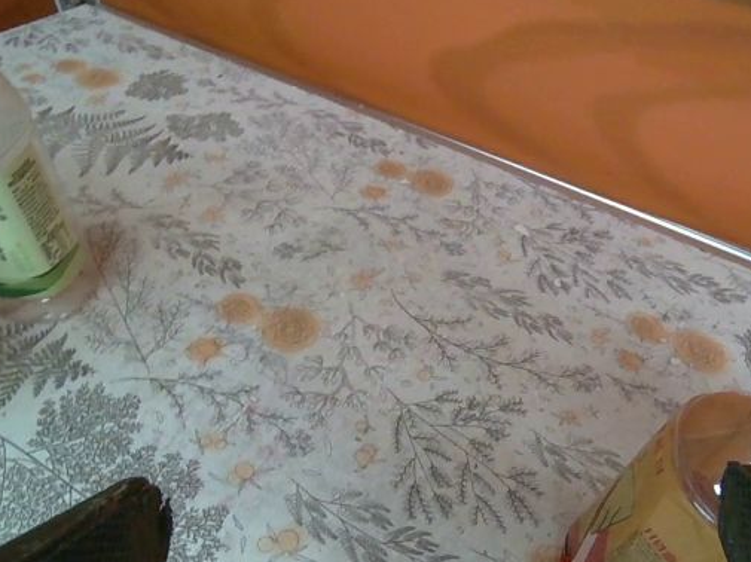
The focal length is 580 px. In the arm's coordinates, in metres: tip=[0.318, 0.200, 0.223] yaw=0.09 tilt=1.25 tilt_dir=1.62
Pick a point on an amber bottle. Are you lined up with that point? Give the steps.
Amber bottle: at (689, 515)
Spot straight below the gripper: below the image
Gap right in the image: about 0.092 m
Gap up in the image: about 0.040 m
Image right, in the arm's axes = (cos(yaw), sin(yaw)) = (cos(0.09), sin(0.09)) = (0.996, 0.090)
Image up, in the arm's axes = (-sin(yaw), cos(yaw)) = (-0.090, 0.996)
Move = gap right * image right + gap up * image up = 0.092 * (0.996, 0.090) + 0.040 * (-0.090, 0.996) = (0.088, 0.048) m
Goal = tip + move = (0.318, 0.200) + (0.088, 0.048) = (0.406, 0.248) m
Length of the move = sqrt(0.088^2 + 0.048^2) = 0.100 m
Lined up (within 0.02 m)? 0.100 >= 0.02, so no
